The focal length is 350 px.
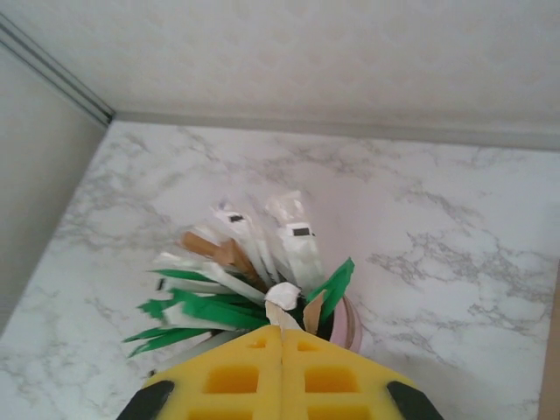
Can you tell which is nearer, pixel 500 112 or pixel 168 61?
pixel 500 112

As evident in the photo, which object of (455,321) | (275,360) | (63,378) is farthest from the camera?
(63,378)

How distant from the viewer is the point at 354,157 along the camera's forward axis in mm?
475

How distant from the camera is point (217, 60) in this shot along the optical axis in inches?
18.33

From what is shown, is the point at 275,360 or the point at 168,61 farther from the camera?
the point at 168,61

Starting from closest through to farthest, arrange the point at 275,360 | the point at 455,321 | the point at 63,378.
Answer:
1. the point at 275,360
2. the point at 455,321
3. the point at 63,378

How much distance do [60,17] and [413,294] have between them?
23.46 inches

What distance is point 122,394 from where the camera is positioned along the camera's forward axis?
1.492 feet

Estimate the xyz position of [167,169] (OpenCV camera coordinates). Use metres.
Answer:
(-0.192, -0.074, 0.587)

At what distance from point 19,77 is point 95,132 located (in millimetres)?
163

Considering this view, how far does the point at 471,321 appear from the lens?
1.165ft

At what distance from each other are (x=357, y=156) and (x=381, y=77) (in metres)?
0.109

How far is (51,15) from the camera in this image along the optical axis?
0.486m

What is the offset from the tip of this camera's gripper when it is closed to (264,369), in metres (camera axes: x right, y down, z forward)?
(-0.003, -0.004, -0.024)

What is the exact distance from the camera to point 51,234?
26.53 inches

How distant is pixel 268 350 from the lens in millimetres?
76

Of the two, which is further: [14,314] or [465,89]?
[14,314]

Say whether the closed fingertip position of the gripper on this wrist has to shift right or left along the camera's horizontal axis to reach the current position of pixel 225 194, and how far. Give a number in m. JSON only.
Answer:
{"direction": "left", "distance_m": 0.084}

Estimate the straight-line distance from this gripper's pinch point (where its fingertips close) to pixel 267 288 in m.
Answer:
0.208

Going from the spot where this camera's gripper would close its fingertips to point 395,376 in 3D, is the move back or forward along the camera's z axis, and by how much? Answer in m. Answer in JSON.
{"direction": "back", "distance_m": 0.027}

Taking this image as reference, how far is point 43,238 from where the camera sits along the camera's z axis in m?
0.663

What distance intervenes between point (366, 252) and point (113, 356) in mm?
377

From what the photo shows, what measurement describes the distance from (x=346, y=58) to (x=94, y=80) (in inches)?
19.11

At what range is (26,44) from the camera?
566mm

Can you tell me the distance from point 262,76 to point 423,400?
0.467m

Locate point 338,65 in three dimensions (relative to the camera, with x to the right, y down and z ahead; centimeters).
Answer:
(6.9, -17.5, 40.7)

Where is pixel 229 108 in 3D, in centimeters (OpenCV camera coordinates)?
(-8.4, -17.4, 57.4)
